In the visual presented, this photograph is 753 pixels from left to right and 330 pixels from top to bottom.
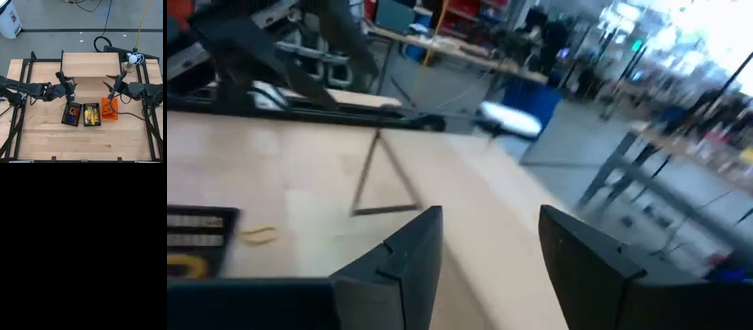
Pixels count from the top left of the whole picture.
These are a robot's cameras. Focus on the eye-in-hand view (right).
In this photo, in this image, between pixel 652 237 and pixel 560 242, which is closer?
pixel 560 242

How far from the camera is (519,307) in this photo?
0.747 feet

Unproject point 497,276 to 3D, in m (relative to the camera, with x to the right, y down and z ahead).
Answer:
(0.030, 0.091, 0.246)

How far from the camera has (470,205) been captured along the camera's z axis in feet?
1.04

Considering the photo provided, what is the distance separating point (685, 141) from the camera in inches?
86.31

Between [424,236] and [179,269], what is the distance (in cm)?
34.7

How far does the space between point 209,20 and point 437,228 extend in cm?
21.3

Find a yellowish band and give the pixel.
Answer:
[259,234]

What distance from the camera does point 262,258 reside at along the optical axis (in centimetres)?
33.5

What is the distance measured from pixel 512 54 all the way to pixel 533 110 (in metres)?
0.61

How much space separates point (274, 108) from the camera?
1.827 ft

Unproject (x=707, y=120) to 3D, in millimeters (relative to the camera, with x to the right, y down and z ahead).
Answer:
(1927, -357, 2301)

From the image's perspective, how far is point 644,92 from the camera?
14.682 ft

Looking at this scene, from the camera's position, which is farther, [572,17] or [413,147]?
[572,17]

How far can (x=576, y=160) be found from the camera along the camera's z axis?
325.4 centimetres

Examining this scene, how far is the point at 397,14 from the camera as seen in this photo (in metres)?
1.99

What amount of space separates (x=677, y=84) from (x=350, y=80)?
4.42m

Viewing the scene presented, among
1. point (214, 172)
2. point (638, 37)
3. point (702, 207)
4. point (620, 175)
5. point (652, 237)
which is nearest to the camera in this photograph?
point (214, 172)
